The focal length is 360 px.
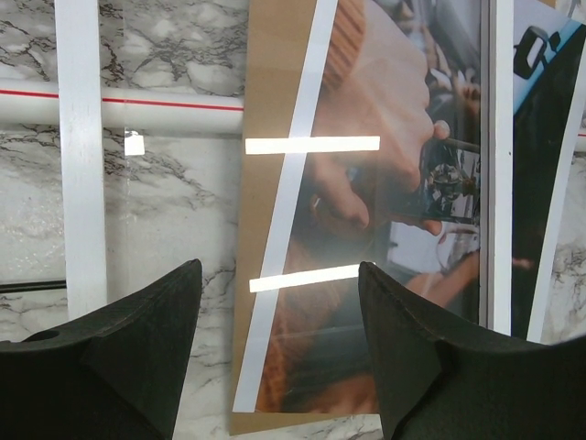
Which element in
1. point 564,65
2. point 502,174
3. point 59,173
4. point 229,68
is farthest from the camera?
point 564,65

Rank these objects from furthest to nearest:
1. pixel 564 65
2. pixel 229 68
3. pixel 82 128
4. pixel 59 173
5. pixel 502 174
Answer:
pixel 564 65
pixel 502 174
pixel 229 68
pixel 59 173
pixel 82 128

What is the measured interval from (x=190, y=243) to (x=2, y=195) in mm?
116

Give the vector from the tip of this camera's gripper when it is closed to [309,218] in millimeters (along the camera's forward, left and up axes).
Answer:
(116, -17, 23)

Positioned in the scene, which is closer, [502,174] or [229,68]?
[229,68]

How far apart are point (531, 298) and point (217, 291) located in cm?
30.6

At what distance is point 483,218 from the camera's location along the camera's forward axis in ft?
1.030

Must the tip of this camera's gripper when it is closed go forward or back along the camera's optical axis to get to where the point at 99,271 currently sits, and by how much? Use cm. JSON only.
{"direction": "forward", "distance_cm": 5.6}

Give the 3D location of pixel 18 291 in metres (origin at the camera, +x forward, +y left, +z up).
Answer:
(0.217, 0.170, -0.041)

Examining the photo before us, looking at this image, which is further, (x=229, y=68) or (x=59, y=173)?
(x=229, y=68)

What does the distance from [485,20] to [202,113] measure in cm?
25.7

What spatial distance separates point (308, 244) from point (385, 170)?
87 mm

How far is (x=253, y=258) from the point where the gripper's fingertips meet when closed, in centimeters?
10.7

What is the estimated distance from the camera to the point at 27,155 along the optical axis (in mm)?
224

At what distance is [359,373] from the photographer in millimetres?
284

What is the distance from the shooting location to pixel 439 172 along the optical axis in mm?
303

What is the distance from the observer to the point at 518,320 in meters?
0.344

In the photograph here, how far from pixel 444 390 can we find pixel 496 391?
0.040 feet

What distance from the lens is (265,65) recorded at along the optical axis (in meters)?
0.249

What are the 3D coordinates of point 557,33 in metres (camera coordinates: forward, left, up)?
(0.346, -0.254, 0.186)

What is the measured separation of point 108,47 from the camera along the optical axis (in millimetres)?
244

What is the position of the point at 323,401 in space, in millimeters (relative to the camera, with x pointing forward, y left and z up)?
(275, -21, -136)

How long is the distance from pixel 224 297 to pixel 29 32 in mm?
215

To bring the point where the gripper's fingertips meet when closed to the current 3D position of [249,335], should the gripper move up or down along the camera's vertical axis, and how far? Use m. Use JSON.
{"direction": "down", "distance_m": 0.060}

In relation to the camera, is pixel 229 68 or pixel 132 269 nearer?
pixel 132 269

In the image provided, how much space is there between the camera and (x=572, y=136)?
36.1cm

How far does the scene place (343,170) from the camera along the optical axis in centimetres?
27.3
